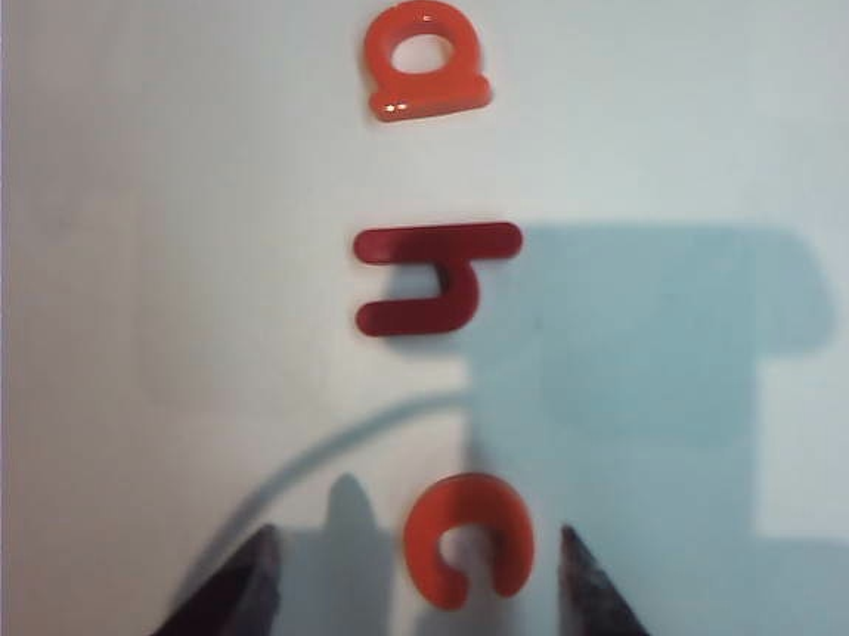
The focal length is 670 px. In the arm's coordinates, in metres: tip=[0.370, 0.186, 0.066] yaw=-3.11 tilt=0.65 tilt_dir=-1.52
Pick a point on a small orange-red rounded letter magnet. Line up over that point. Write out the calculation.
Small orange-red rounded letter magnet: pixel (451, 89)
Where the gripper would land: (436, 496)
Error right in the picture ≈ 0.001 m
Error up in the picture ≈ 0.076 m
Picture right, in the arm's axes = (cos(yaw), sin(yaw)) = (cos(-3.11), sin(-3.11)) = (-1.000, -0.032)
Picture up, in the arm's axes = (-sin(yaw), cos(yaw)) = (0.032, -1.000)
Move = error right × picture right + error up × picture up = 0.001 × (-1.000, -0.032) + 0.076 × (0.032, -1.000) = (0.001, -0.076) m
Target = tip + move = (0.370, 0.186) + (0.001, -0.076) = (0.371, 0.110) m
Length of the move = √(0.001² + (-0.076)²) = 0.076 m
Lined up already (within 0.02 m)? 0.076 ≥ 0.02, so no
